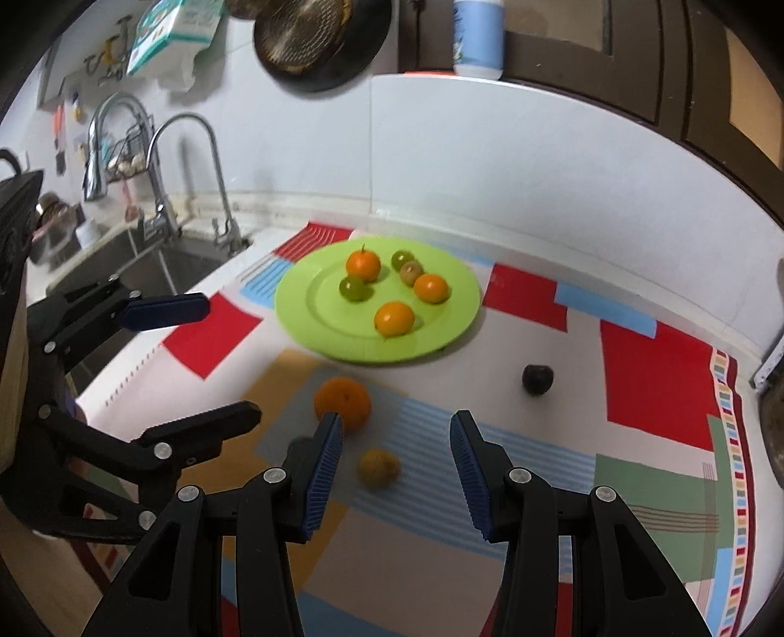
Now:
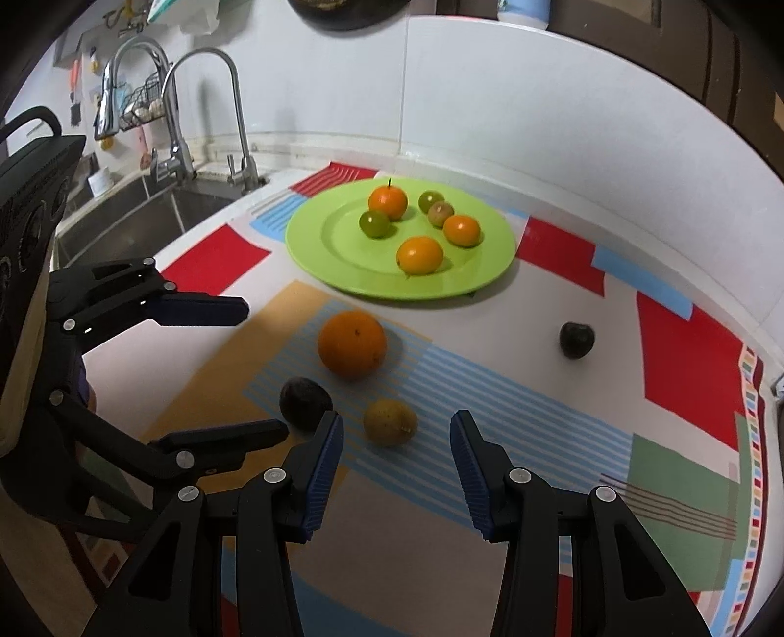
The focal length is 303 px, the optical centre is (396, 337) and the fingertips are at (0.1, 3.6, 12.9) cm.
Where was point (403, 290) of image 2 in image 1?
[382, 352]
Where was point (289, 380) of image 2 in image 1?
[294, 439]
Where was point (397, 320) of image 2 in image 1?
[378, 380]
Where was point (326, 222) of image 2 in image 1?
[309, 287]
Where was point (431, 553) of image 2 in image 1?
[426, 570]
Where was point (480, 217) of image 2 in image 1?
[447, 274]
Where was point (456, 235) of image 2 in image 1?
[426, 294]
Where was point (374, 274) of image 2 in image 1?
[355, 339]
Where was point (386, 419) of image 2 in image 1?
[375, 465]
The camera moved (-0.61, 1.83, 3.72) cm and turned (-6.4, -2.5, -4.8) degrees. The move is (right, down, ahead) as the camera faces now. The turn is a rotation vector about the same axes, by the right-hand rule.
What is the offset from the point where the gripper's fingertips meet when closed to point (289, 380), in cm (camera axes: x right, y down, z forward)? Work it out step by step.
Same point in image 1: (294, 439)
Lens distortion: too large to triangulate
Depth by eye ≈ 15.9 cm
Right of the camera ≈ -5.9 cm
Down from the camera ≈ 2.4 cm
Offset = (right, down, depth) − fingertips = (-5.9, 2.4, 15.9) − (0.1, 3.6, 12.9) = (-6.0, -1.2, 3.0) cm
Would closing now pinch that exact spot? no
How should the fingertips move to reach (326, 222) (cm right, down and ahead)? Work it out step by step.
Same point in image 1: (309, 287)
Lens distortion: too large to triangulate
Depth by eye ≈ 28.8 cm
Right of the camera ≈ -7.2 cm
Down from the camera ≈ -11.7 cm
Offset = (right, down, depth) − fingertips = (-7.2, -11.7, 28.8) − (0.1, 3.6, 12.9) = (-7.3, -15.3, 15.9) cm
Would closing now pinch that exact spot? no
